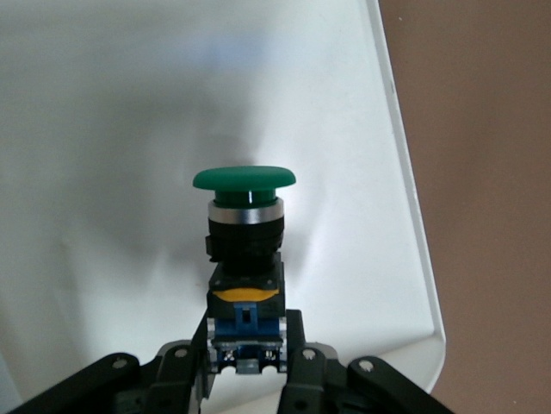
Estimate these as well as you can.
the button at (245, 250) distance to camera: 12.1 centimetres
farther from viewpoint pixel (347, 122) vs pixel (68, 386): pixel (347, 122)
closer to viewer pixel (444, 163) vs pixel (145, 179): pixel (145, 179)
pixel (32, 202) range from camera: 17.4 centimetres
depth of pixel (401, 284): 21.6 centimetres
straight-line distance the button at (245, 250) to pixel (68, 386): 6.8 centimetres
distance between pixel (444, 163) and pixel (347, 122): 12.5 centimetres
